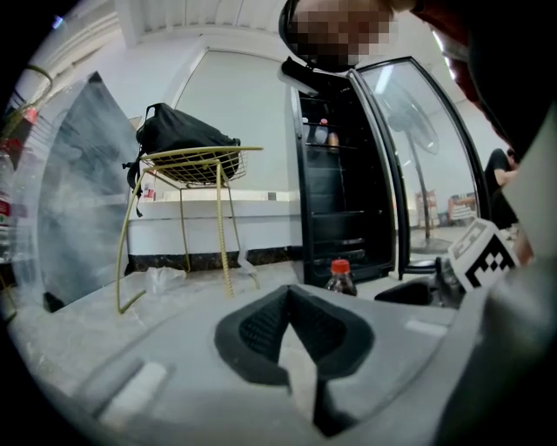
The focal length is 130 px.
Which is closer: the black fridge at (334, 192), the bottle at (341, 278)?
The bottle
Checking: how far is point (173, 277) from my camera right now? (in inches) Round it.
15 inches
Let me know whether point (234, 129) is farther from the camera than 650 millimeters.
Yes
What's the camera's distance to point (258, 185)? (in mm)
1005 millimeters
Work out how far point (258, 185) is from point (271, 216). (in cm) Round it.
33 centimeters
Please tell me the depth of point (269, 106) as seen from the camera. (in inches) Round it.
43 inches
